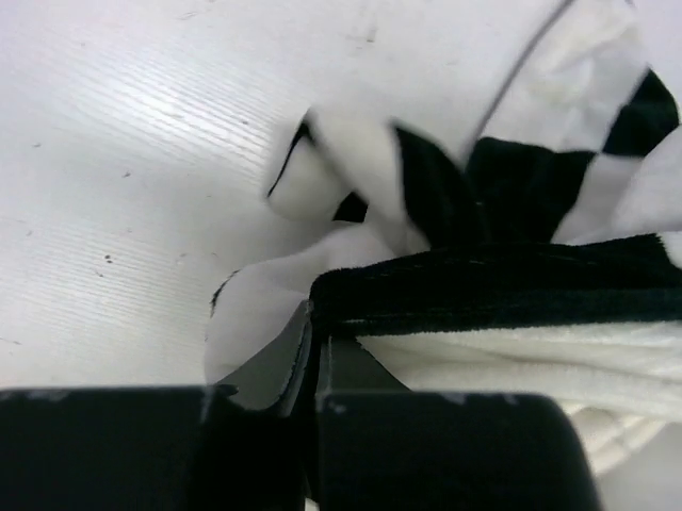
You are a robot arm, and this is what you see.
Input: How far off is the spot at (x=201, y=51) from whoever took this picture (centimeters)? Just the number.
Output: 24.2
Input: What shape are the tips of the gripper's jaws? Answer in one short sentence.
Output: The jaws taper to narrow, pointed tips.
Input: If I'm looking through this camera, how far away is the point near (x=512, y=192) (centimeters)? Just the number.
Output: 28.4
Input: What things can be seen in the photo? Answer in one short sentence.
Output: A black and white cloth, a white surface and the dark jaws of a gripper are in view.
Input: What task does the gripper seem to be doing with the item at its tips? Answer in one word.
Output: Grasping
